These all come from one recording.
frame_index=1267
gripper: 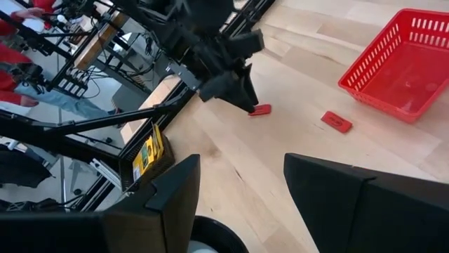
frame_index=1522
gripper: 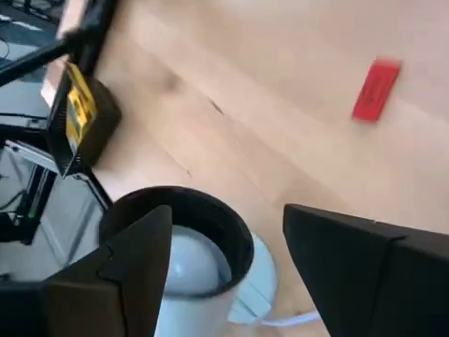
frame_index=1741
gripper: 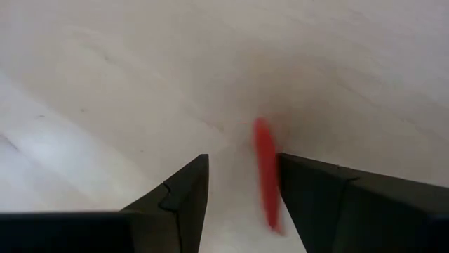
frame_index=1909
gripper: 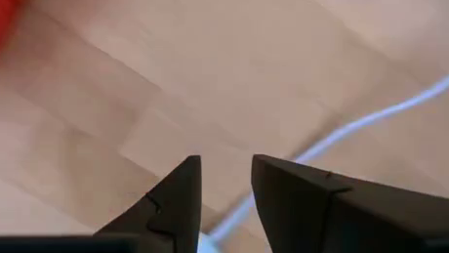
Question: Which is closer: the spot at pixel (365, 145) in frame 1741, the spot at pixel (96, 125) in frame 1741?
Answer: the spot at pixel (365, 145) in frame 1741

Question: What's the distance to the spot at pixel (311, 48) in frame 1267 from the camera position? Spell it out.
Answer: forty-eight centimetres

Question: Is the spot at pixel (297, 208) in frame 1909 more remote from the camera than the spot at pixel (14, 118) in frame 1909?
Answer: no

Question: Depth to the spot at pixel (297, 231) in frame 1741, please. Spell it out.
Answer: nine centimetres

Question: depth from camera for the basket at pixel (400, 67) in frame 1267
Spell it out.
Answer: thirty-six centimetres

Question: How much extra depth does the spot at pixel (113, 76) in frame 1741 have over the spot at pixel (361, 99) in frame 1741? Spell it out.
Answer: three centimetres

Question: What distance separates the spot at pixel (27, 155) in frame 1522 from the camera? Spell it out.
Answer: fifty-one centimetres

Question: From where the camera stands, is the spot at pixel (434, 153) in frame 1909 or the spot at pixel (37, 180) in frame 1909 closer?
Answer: the spot at pixel (37, 180) in frame 1909

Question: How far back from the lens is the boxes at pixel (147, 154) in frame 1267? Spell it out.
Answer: fifty-five centimetres

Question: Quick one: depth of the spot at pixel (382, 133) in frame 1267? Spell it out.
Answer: thirty-four centimetres

